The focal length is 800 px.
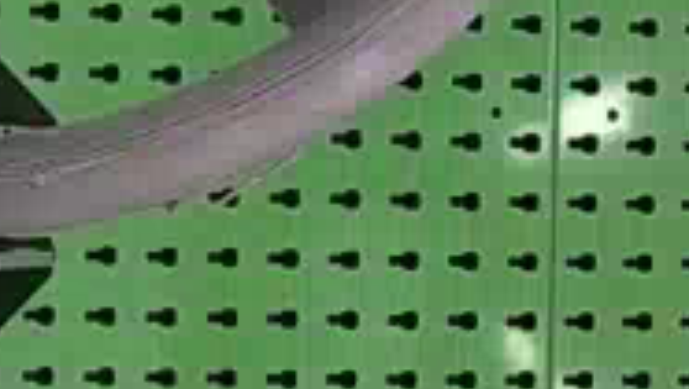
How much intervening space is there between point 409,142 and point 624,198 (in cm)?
18.7

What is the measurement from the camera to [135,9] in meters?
0.66

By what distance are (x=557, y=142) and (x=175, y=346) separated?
14.11 inches

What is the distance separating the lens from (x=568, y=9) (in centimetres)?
66.3

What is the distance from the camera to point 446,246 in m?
0.66

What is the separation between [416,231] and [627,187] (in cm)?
18.2

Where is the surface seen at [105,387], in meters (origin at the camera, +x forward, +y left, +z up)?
(0.658, 0.194, -0.157)

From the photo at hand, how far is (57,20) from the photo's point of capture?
661 mm

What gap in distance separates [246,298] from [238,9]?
0.24 metres

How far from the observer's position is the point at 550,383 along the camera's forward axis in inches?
26.14

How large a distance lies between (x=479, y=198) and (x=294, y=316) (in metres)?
0.18

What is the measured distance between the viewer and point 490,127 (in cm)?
66.4

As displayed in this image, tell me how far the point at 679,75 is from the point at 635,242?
14.6cm

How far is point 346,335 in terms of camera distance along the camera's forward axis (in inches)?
26.06

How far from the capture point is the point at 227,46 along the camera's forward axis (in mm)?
662

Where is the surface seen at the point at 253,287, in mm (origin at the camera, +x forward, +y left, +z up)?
(662, 74, -76)

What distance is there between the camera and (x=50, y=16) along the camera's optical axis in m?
0.67

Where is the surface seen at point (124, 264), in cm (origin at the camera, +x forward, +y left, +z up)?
(66.0, 17.9, -5.8)
